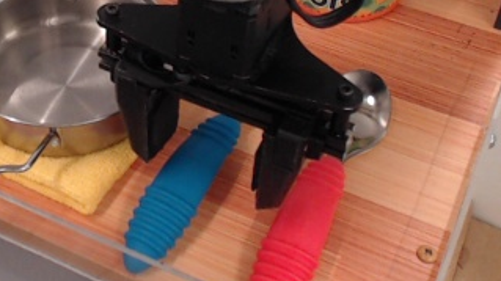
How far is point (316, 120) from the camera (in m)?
0.341
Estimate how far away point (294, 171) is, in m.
0.347
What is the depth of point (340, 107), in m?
0.327
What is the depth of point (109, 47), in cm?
37.3
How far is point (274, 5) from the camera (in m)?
0.332
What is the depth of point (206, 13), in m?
0.322
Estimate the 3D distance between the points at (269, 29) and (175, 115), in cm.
8.2
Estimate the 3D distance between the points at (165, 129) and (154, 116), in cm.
2.1
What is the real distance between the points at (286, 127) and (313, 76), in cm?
2.1
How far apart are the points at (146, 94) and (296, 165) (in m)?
0.061
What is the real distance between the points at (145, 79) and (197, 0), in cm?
6.4
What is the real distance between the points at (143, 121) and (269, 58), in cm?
5.9
